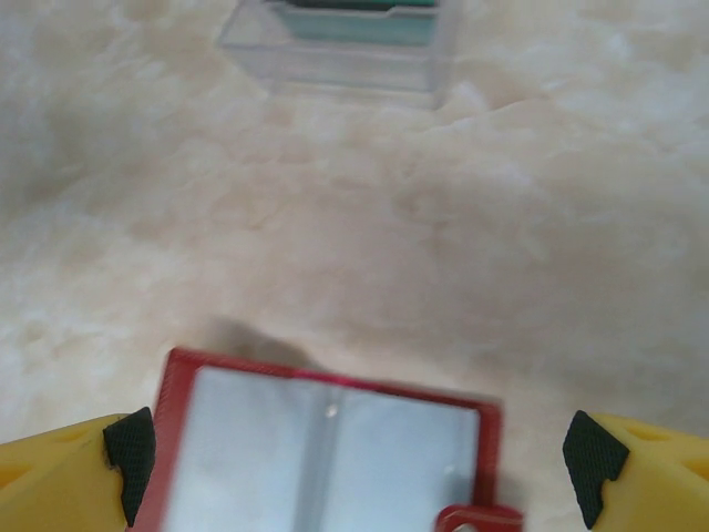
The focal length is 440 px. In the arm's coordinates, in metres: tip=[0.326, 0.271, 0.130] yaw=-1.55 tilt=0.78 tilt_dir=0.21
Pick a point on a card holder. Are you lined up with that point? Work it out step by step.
Card holder: pixel (332, 61)
Going straight down, the gripper lands at: (402, 422)
Gap right in the picture ≈ -0.035 m
Gap up in the picture ≈ 0.212 m
Picture right, in the arm's axes = (cos(yaw), sin(yaw)) = (cos(-1.55), sin(-1.55)) = (0.021, -1.000)
Picture up, in the arm's axes = (-sin(yaw), cos(yaw)) = (1.000, 0.021)
Move = gap right · picture right + gap up · picture up = -0.035 · (0.021, -1.000) + 0.212 · (1.000, 0.021) = (0.211, 0.039) m
Target = tip + move = (0.326, 0.271) + (0.211, 0.039) = (0.537, 0.310) m
Distance to move = √(0.211² + 0.039²) = 0.215 m
Lined up (within 0.02 m)? 0.215 ≥ 0.02, so no
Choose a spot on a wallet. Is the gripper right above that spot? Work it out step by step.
Wallet: pixel (321, 443)
Going straight down, the gripper lands at: (402, 422)
Gap right in the picture ≈ -0.037 m
Gap up in the picture ≈ -0.010 m
Picture right, in the arm's axes = (cos(yaw), sin(yaw)) = (cos(-1.55), sin(-1.55)) = (0.021, -1.000)
Picture up, in the arm's axes = (-sin(yaw), cos(yaw)) = (1.000, 0.021)
Move = gap right · picture right + gap up · picture up = -0.037 · (0.021, -1.000) + (-0.010) · (1.000, 0.021) = (-0.011, 0.037) m
Target = tip + move = (0.326, 0.271) + (-0.011, 0.037) = (0.315, 0.308) m
Distance to move = √((-0.011)² + 0.037²) = 0.039 m
Lined up (within 0.02 m)? 0.039 ≥ 0.02, so no
